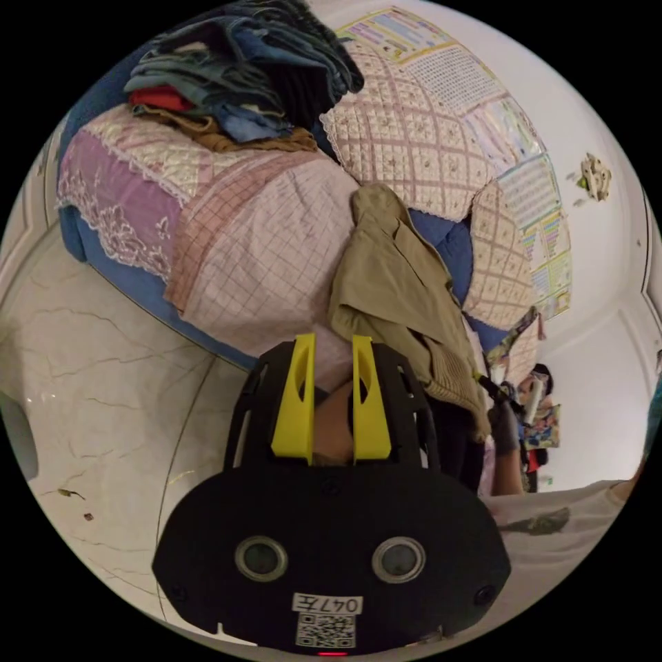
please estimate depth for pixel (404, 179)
40.8 inches
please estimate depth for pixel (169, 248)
13.3 inches
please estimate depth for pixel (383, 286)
19.7 inches
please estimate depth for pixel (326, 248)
18.7 inches
